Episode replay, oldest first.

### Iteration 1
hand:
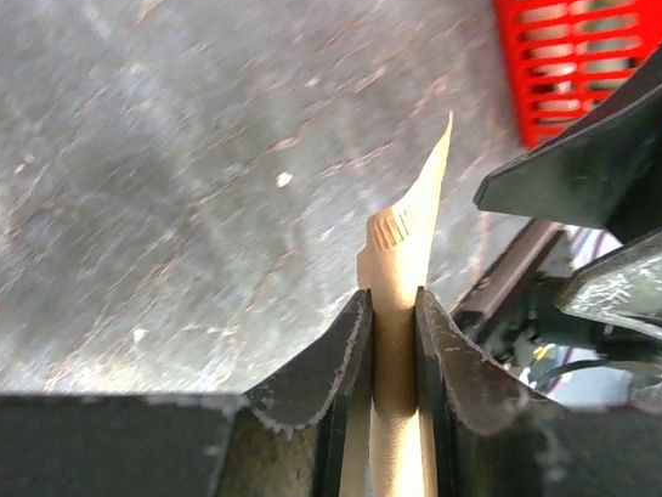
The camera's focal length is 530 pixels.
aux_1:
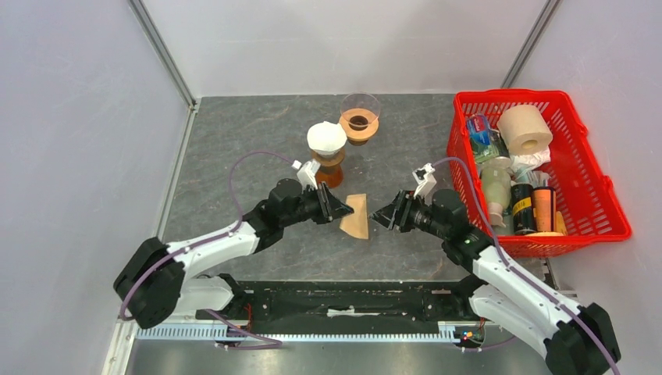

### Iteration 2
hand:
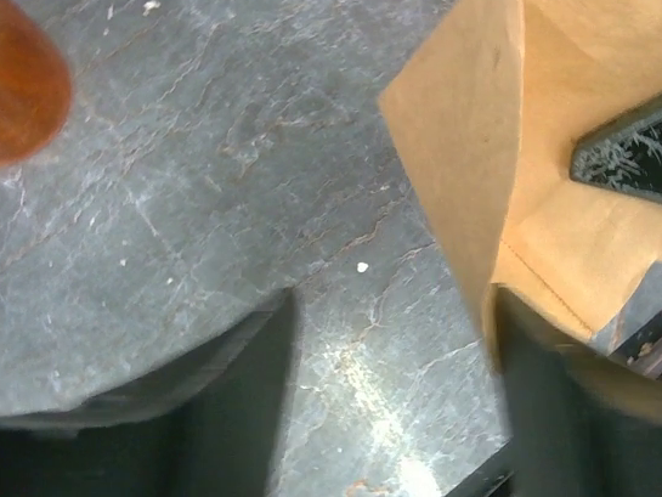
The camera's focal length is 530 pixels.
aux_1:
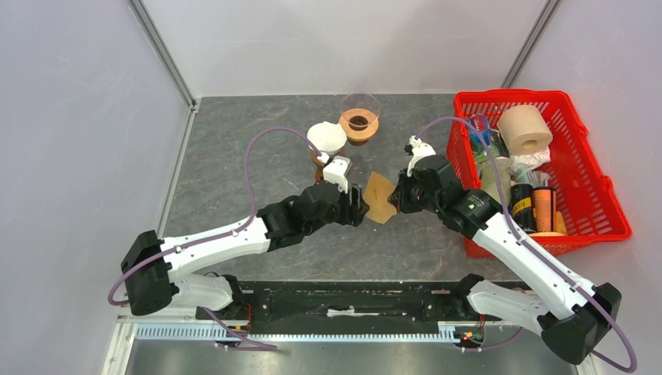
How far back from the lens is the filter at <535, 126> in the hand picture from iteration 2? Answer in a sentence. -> From the look of it, the filter at <535, 126> in the hand picture from iteration 2 is 14.6 cm from the camera.
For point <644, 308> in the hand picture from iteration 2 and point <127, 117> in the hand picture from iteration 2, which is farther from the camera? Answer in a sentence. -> From the camera's viewpoint, the farther of point <644, 308> in the hand picture from iteration 2 and point <127, 117> in the hand picture from iteration 2 is point <644, 308> in the hand picture from iteration 2.
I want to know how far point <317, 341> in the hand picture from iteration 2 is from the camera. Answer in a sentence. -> Point <317, 341> in the hand picture from iteration 2 sits 32.0 cm from the camera.
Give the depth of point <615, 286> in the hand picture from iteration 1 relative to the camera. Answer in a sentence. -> Point <615, 286> in the hand picture from iteration 1 has a depth from the camera of 14.3 cm.
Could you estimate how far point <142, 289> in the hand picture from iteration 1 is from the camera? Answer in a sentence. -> Measured from the camera, point <142, 289> in the hand picture from iteration 1 is 22.0 cm away.
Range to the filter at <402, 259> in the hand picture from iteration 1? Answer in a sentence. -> Relative to the camera, the filter at <402, 259> in the hand picture from iteration 1 sits at a depth of 12.4 cm.
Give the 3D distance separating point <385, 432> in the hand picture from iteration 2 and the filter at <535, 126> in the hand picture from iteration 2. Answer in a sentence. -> In the real scene, point <385, 432> in the hand picture from iteration 2 and the filter at <535, 126> in the hand picture from iteration 2 are separated by 23.2 cm, point to point.
